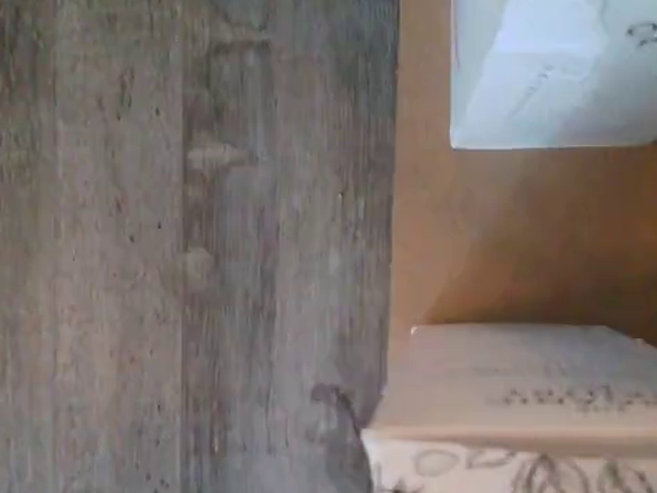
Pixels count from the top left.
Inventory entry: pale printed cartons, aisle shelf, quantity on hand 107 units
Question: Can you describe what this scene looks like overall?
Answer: A greyish-brown wood-grain surface fills the left side, next to a plain tan-orange surface on the right. Two pale box-like objects with dark markings sit on the right side, one near the top and one near the bottom. The picture is somewhat blurry.

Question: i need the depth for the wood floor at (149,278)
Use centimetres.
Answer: 37 cm, roughly.

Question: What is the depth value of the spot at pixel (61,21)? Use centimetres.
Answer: Its depth is about 37 cm.

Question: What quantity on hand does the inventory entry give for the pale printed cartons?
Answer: The entry gives 107 units on hand.

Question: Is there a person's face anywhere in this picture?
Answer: No, there isn't.

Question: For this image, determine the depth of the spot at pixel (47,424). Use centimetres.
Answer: It's 37 cm away.

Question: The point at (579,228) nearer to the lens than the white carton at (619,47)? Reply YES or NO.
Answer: NO

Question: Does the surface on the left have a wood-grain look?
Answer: Yes, it does.

